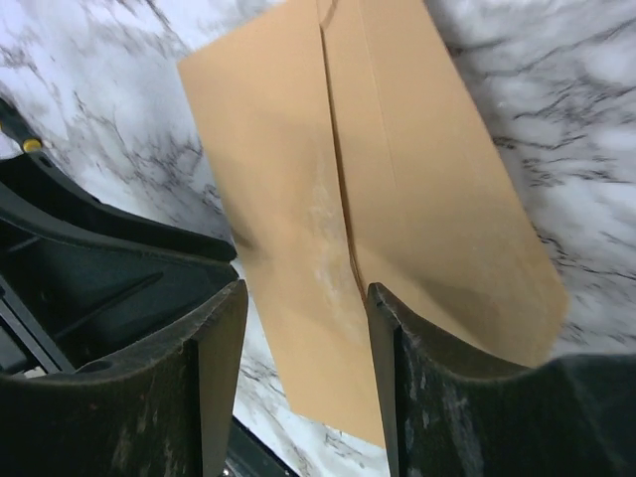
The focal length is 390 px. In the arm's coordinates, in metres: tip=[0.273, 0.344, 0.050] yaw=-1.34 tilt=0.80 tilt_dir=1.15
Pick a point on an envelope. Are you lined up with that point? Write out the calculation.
Envelope: pixel (361, 176)
Where the gripper would land if it went straight down: (356, 260)
Offset right in the image ~ 0.002 m
Offset up in the image ~ 0.039 m
Image right, in the arm's axes = (cos(yaw), sin(yaw)) = (cos(-1.34), sin(-1.34)) = (0.229, -0.973)
Image up, in the arm's axes = (-sin(yaw), cos(yaw)) = (0.973, 0.229)
Move = offset right * image right + offset up * image up = 0.002 * (0.229, -0.973) + 0.039 * (0.973, 0.229) = (0.038, 0.007) m
Target = tip + move = (0.273, 0.344) + (0.038, 0.007) = (0.311, 0.351) m
Distance to move = sqrt(0.038**2 + 0.007**2) = 0.039 m
Lined up (within 0.02 m)? 0.039 >= 0.02, so no
